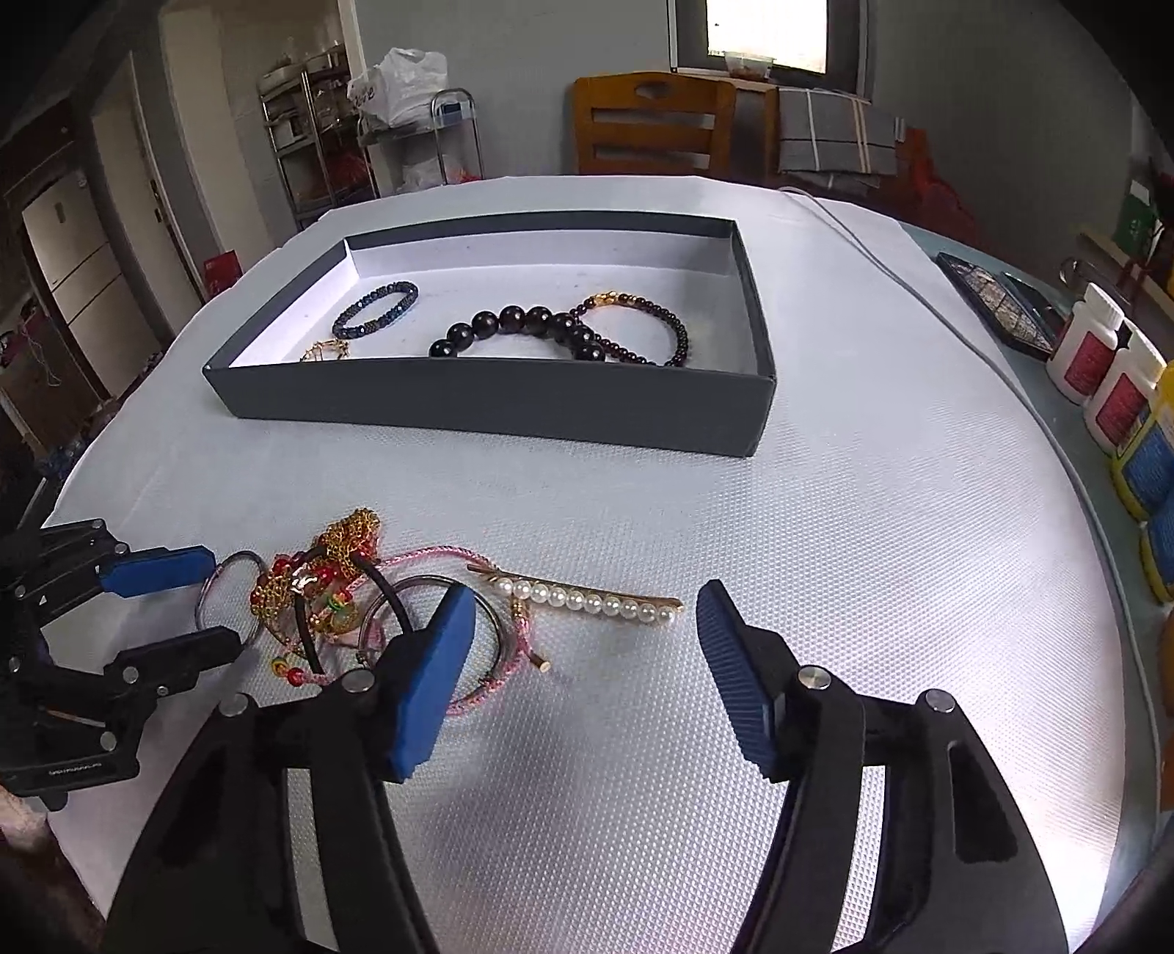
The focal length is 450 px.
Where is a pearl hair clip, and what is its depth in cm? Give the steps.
Location: (556, 594)
Endpoints: (487, 581), (677, 613)
Span in pixels = √((677 − 487)² + (613 − 581)²) = 193 px
Actual span ≈ 6.0 cm
Distance from the camera = focal length × actual span ÷ span in pixels = 450 × 6.0 ÷ 193 = 14.0 cm
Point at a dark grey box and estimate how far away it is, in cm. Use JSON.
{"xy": [695, 409], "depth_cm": 15.6}
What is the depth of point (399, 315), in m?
0.258
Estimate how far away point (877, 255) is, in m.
0.303
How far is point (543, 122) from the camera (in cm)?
94.8
